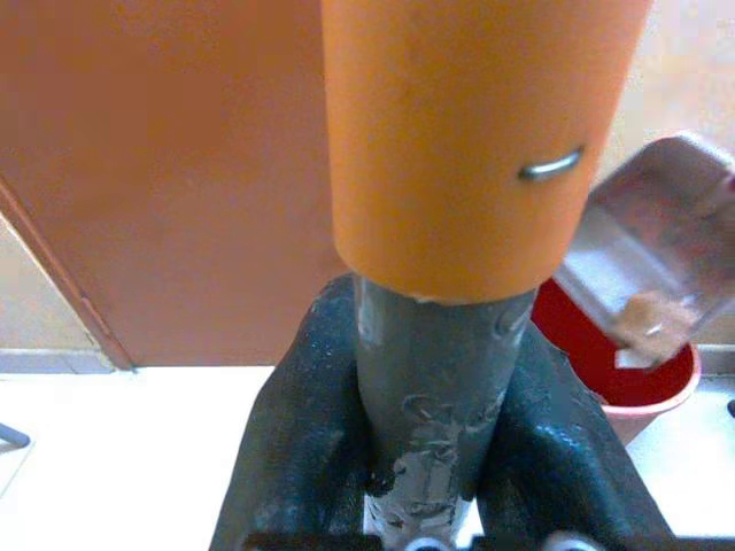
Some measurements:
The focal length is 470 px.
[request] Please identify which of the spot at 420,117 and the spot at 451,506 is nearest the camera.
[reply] the spot at 420,117
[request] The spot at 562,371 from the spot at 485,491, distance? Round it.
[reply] 2 cm
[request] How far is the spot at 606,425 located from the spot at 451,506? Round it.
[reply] 3 cm
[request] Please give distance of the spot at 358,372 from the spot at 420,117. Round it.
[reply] 3 cm
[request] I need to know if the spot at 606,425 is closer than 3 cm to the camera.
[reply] no
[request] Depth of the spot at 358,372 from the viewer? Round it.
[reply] 6 cm
